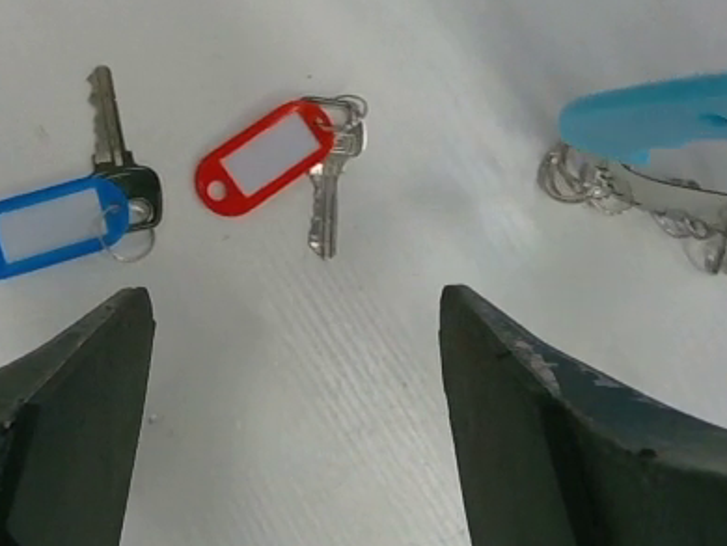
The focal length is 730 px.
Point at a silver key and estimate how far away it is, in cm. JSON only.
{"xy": [353, 135], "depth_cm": 24.0}
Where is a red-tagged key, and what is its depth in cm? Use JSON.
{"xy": [265, 157], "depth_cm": 23.0}
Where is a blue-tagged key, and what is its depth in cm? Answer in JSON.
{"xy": [41, 228], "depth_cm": 21.1}
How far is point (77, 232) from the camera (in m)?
0.213
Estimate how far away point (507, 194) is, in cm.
25.2
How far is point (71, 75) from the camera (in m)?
0.221
